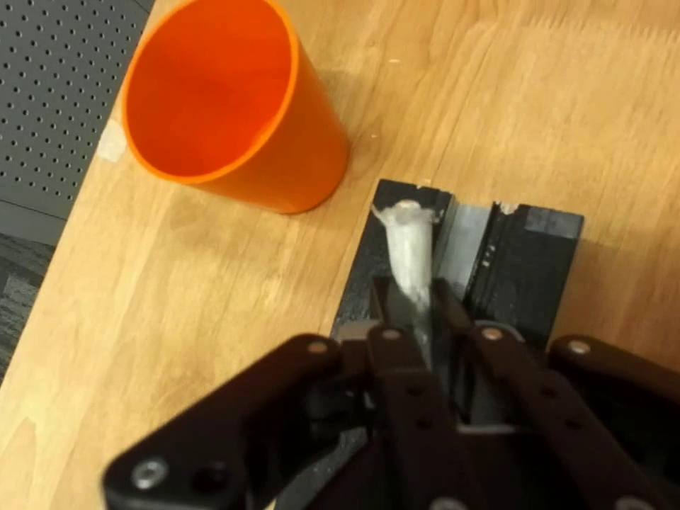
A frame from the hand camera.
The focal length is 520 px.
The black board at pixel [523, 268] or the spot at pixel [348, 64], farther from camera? Between the black board at pixel [523, 268] and the spot at pixel [348, 64], the greater distance from the camera belongs to the spot at pixel [348, 64].
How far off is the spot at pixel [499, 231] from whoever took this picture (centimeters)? From the viewpoint of this photo, the spot at pixel [499, 231] is 17.0 centimeters away.
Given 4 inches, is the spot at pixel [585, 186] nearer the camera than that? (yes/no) no
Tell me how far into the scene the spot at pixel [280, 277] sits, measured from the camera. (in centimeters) The spot at pixel [280, 277] lies at roughly 25.8 centimeters from the camera.
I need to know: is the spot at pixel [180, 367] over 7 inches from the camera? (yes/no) yes
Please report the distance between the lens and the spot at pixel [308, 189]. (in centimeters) The spot at pixel [308, 189] has a depth from the camera of 22.8 centimeters.
